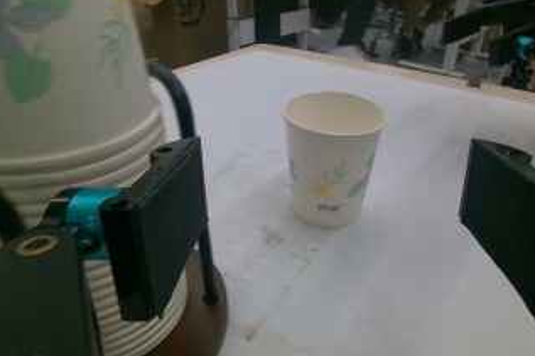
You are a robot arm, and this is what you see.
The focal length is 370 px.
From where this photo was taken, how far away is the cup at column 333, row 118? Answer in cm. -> Around 28.0 cm
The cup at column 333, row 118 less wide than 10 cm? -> Yes
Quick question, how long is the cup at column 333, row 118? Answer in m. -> Around 0.099 m
